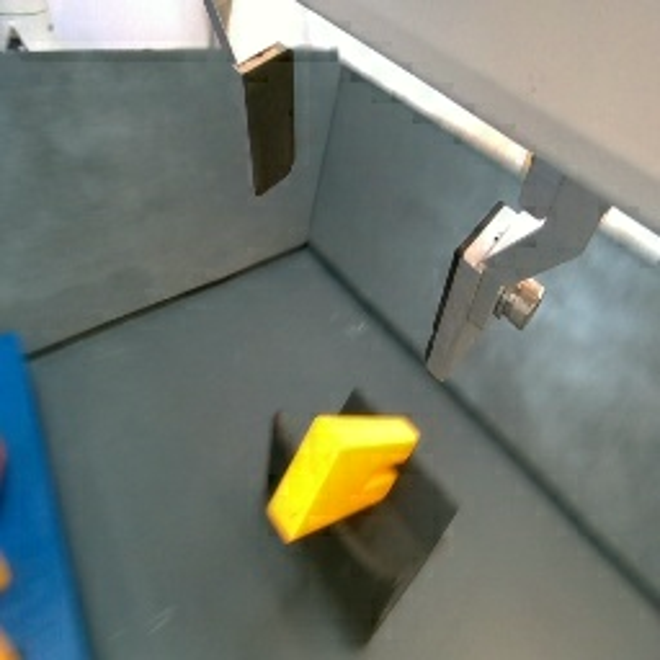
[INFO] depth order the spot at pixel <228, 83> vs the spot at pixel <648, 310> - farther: The spot at pixel <228, 83>.
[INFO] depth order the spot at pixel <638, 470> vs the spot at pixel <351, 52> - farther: The spot at pixel <351, 52>.
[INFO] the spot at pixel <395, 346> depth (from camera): 19 in.
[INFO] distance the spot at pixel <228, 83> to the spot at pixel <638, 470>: 21 in.
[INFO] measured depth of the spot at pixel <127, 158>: 17 in.
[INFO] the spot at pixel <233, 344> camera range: 17 in.
